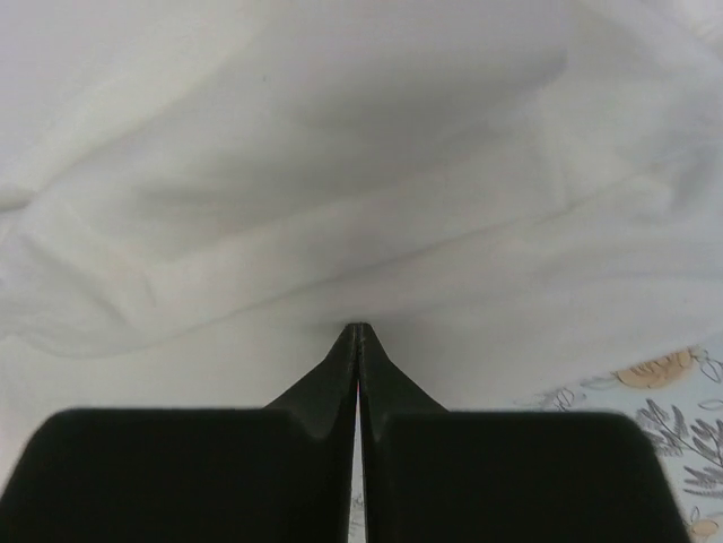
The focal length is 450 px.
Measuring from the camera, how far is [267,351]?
16.8cm

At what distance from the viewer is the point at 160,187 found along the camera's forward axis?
5.21 inches

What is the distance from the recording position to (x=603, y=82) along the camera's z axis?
0.12 metres

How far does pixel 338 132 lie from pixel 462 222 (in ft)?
0.15

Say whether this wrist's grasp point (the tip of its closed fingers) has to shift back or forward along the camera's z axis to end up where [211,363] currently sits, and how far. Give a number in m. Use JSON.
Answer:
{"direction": "forward", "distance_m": 0.024}

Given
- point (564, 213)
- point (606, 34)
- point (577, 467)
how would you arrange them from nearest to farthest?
point (577, 467) → point (606, 34) → point (564, 213)

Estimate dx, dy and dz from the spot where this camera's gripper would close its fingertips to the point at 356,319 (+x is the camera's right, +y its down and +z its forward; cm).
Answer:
(-0.1, -0.4, 0.7)

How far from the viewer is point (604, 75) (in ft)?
0.39

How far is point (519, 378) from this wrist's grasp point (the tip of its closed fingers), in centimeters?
5.9

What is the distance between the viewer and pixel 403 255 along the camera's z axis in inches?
5.62

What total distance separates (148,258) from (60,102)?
5.3 cm

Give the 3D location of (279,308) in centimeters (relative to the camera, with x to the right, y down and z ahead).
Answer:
(-2.9, 1.1, 15.9)

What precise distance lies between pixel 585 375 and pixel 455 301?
5.2 cm

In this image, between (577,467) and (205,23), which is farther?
(205,23)

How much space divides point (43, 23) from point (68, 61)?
0.034ft

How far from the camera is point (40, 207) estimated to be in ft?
0.45

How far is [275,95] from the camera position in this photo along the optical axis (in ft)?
0.41

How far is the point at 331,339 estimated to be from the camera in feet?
0.53

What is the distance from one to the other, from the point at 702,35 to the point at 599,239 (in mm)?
57

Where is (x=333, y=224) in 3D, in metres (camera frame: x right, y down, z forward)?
(-0.009, -0.016, 0.141)

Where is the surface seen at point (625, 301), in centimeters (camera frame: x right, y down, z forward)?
(8.4, 0.8, 14.1)

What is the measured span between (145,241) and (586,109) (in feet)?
0.46

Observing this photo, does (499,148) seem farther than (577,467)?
Yes

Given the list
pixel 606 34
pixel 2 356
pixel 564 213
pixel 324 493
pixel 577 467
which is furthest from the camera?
pixel 2 356

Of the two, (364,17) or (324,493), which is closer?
(324,493)

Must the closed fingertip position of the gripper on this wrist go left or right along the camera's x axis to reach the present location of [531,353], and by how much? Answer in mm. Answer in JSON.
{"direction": "right", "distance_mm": 59}

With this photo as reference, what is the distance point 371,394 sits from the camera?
8.7 centimetres
